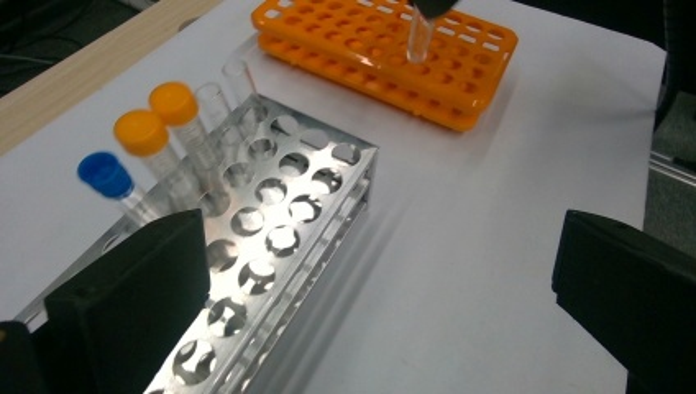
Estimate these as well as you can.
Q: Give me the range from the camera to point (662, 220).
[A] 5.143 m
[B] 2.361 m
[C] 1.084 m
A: [C]
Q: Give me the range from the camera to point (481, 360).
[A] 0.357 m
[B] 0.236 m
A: [B]
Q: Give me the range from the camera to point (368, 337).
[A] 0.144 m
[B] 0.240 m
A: [B]
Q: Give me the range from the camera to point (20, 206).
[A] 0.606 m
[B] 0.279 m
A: [B]
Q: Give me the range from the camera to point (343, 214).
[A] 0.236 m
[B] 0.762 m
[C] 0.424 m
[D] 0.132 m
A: [A]
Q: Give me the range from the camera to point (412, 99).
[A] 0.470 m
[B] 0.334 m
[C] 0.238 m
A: [B]
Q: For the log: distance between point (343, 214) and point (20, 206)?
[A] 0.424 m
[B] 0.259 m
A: [B]
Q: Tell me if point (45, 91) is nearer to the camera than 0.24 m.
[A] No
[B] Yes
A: [A]
